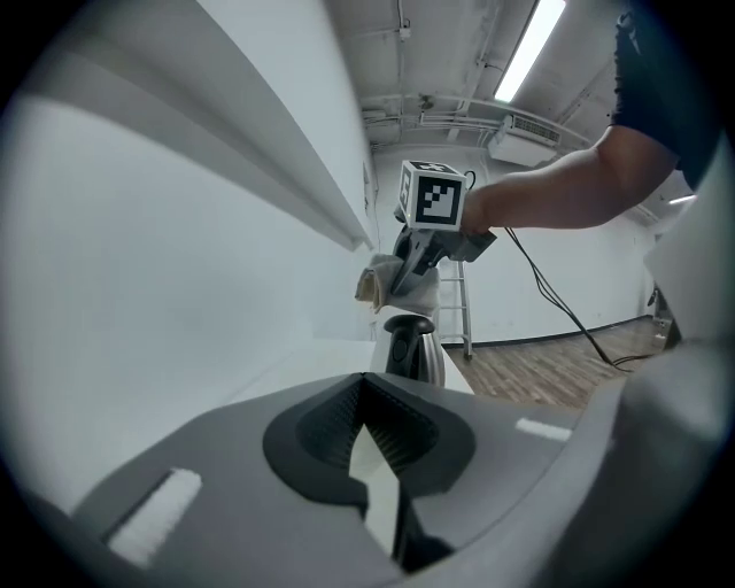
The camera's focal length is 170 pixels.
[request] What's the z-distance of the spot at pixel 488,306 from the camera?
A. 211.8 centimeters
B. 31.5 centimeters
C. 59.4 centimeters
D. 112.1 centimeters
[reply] A
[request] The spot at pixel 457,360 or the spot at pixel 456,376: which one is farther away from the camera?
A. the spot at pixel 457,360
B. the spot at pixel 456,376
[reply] A
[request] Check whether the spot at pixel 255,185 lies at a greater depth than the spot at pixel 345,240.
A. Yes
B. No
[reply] B
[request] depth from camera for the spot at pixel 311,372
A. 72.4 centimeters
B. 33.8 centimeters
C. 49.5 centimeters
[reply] C
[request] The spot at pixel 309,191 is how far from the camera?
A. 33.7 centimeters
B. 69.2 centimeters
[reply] B
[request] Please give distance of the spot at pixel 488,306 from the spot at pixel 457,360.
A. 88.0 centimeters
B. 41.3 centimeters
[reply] A
